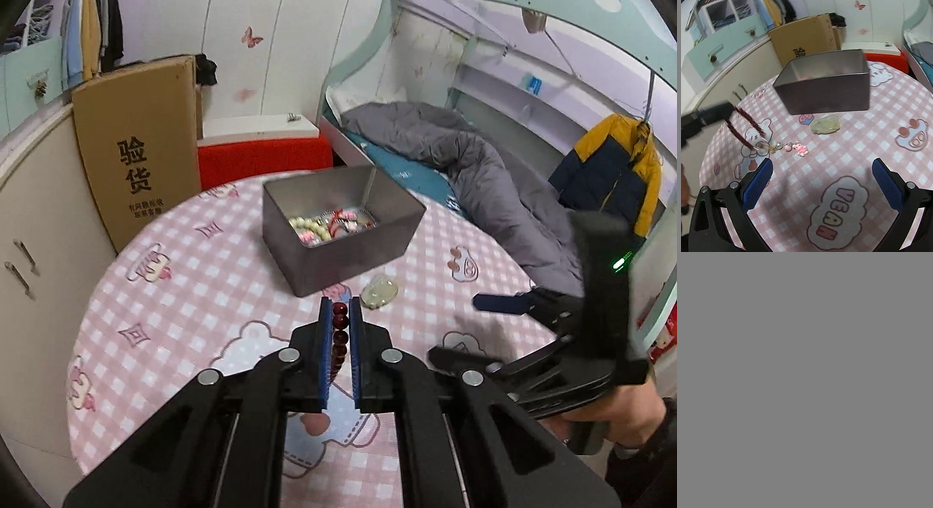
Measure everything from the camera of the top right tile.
Determine whether the round worktop at pixel <862, 155> or the pale green jade-like pendant at pixel <825, 125> is closer to the camera.

the round worktop

